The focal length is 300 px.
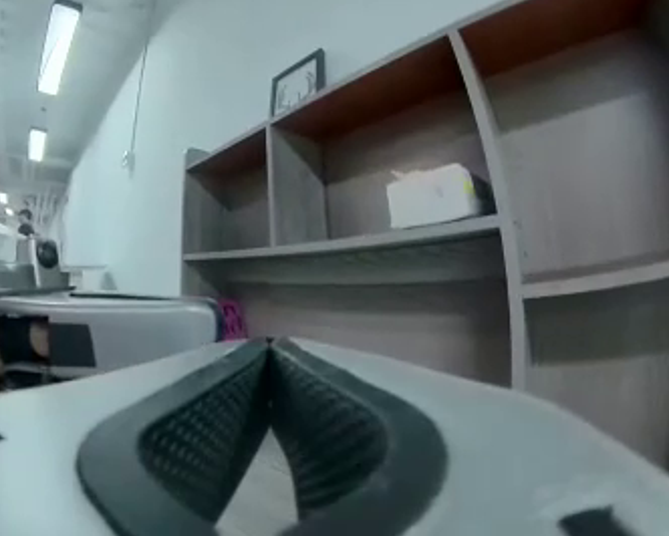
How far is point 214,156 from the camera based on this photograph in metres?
0.56

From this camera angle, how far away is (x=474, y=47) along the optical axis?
0.964ft

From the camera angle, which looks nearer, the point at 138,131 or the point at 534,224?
the point at 534,224

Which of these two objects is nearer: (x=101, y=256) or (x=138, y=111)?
(x=138, y=111)

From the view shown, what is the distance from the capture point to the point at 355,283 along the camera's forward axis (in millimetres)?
515

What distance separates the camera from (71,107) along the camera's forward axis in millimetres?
2337

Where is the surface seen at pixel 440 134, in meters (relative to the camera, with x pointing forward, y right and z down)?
(0.419, 0.163, -0.189)

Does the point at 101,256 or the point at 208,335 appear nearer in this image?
the point at 208,335

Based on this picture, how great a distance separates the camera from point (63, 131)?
2.79 m

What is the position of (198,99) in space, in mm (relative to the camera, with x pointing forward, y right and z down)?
(870, -465, -578)

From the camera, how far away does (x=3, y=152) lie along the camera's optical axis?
9.224 feet

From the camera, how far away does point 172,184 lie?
100.0cm

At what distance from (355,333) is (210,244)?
39.3cm

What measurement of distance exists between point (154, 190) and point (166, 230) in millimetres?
253

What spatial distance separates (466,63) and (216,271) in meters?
0.64

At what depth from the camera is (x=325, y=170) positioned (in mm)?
552

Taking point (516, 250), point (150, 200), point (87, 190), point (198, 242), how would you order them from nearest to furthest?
point (516, 250)
point (198, 242)
point (150, 200)
point (87, 190)

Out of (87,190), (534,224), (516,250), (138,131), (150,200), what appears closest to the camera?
(516,250)

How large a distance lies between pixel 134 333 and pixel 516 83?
487 mm

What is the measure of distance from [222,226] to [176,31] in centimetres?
119.9

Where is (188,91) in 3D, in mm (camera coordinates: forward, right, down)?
(925, -545, -659)

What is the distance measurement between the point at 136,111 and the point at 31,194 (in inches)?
186.38

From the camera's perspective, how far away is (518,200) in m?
0.37
